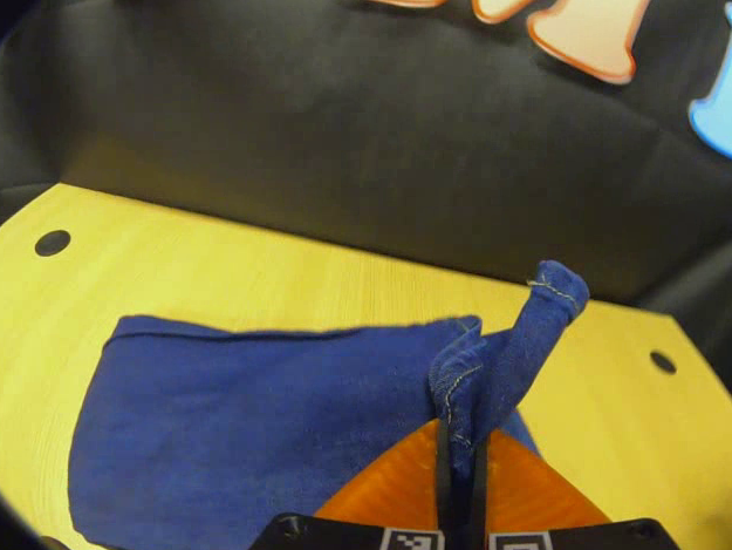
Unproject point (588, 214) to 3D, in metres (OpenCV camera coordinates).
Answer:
(0.274, -0.090, 0.403)

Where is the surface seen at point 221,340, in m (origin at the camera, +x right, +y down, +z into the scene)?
(-0.123, 0.059, 0.293)

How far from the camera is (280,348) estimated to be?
0.298 metres

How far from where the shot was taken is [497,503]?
0.260 feet

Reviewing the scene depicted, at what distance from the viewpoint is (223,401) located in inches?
9.52

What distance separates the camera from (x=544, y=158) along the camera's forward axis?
1.195 ft

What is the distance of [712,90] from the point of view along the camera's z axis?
0.260m

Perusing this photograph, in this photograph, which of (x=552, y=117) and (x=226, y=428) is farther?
(x=552, y=117)

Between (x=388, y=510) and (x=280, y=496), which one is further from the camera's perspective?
(x=280, y=496)

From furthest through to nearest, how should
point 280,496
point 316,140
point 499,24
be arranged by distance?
point 316,140 → point 499,24 → point 280,496

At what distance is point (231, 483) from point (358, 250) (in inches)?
13.92

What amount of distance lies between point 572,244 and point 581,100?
0.216 metres

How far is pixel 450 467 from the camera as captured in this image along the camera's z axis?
0.336 ft

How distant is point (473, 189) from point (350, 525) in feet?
1.302

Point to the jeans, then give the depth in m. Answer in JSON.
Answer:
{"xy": [250, 425], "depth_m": 0.228}

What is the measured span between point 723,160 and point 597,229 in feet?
0.772

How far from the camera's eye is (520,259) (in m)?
0.455

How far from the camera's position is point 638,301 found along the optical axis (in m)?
0.486
